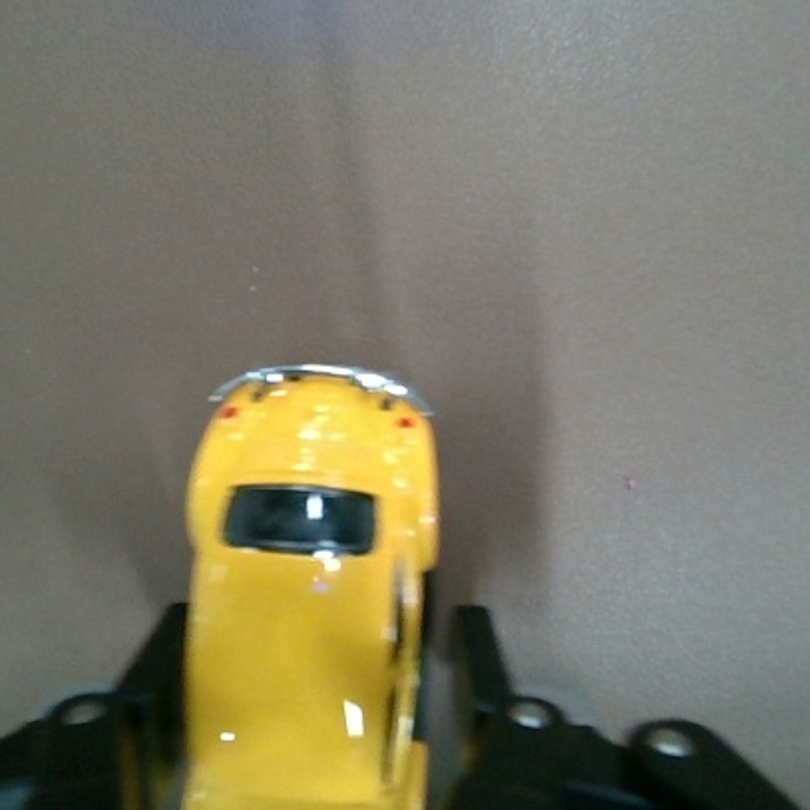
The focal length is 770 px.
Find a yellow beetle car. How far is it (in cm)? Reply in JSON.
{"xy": [311, 514], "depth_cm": 11.7}
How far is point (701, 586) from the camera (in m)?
0.156
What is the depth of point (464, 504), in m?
0.156
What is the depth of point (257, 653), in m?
0.116
